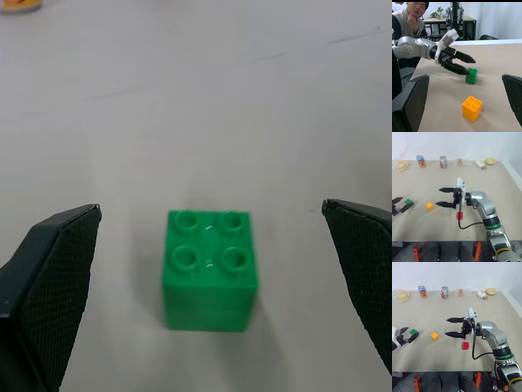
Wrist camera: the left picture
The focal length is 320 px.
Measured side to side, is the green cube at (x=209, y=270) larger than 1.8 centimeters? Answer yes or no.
Yes.
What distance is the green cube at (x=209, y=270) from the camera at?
11.1 centimeters.
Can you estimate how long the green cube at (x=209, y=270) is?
4.9 centimeters.
